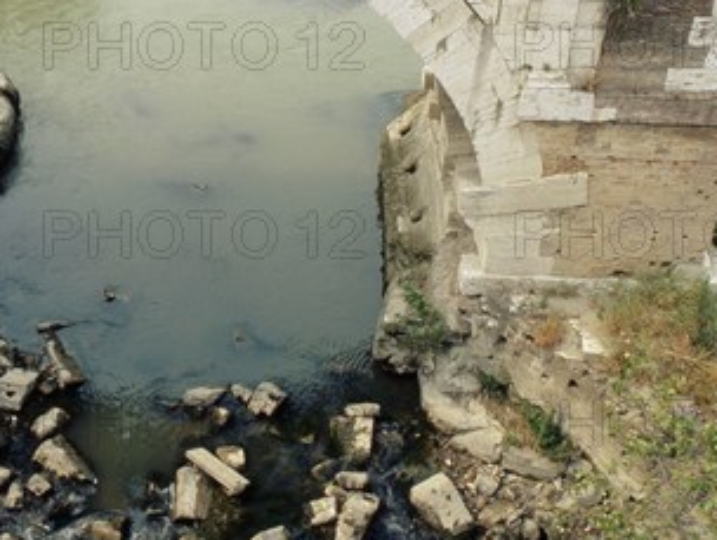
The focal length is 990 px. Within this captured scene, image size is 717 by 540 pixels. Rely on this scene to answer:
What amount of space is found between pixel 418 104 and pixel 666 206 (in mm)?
5158

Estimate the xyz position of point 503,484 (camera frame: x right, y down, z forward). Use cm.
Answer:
(137, 203, 992)

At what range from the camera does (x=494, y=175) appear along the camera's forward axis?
31.6 feet

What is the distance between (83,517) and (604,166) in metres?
6.05

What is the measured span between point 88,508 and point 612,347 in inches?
209

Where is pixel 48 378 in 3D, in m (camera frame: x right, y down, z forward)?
(-3.47, 1.21, 10.99)

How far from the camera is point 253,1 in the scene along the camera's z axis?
20.1 metres

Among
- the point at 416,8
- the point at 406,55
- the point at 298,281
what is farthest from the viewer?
the point at 406,55

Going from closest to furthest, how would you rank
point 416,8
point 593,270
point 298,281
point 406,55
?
1. point 416,8
2. point 593,270
3. point 298,281
4. point 406,55

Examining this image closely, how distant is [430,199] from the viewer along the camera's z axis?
41.1 feet

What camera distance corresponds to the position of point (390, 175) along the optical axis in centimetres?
1381

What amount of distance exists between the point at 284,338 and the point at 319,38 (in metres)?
8.57

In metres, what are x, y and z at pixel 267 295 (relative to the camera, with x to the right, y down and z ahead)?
(-1.16, 0.32, 12.60)

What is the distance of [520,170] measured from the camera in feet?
31.4

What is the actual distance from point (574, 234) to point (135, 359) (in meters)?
5.18

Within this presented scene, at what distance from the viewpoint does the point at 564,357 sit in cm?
975

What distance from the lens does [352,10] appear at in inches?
780

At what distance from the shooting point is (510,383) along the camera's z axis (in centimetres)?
1035

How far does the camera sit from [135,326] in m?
12.0

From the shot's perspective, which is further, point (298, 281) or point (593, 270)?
point (298, 281)

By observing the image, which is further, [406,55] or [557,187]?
[406,55]

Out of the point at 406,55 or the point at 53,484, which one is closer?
the point at 53,484

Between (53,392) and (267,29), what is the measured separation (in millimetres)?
10157
